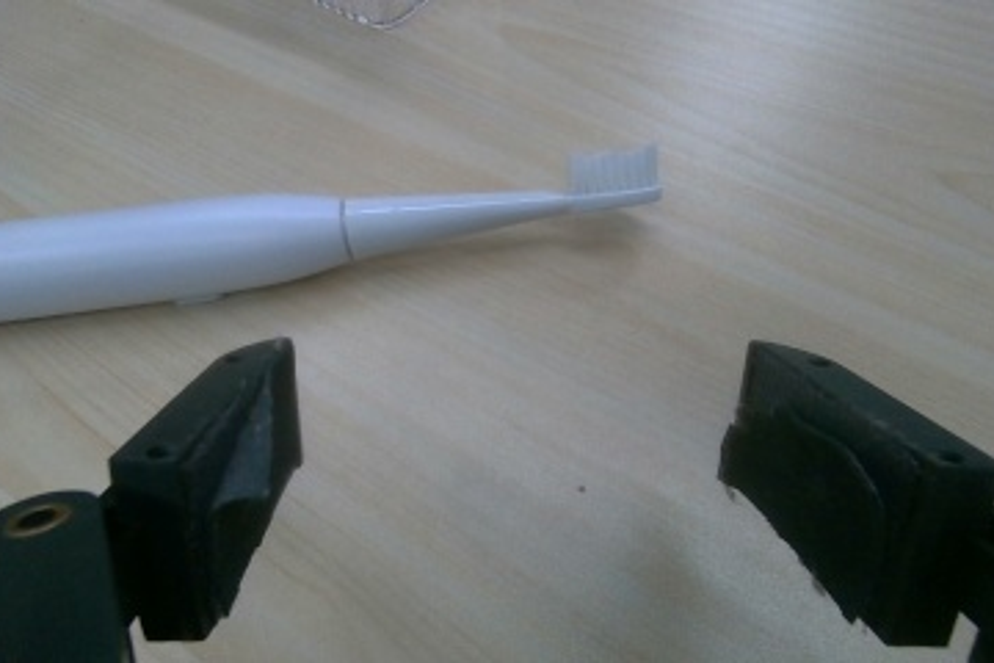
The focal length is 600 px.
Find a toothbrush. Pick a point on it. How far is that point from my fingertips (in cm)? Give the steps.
Where the fingertips would meet: pixel (507, 366), depth ≈ 11.2 cm
Toothbrush: pixel (194, 250), depth ≈ 15.0 cm
Ahead = object depth - fingertip depth = 15.0 - 11.2 = 3.8 cm
Right of the fingertips ≈ -7.5 cm
Down from the fingertips ≈ -2.7 cm
Distance = sqrt(ahead^2 + right^2 + down^2) = sqrt(3.8^2 + (-7.5)^2 + (-2.7)^2) = 8.8 cm
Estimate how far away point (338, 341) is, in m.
0.154
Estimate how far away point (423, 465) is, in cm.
13.7
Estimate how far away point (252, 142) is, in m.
0.192
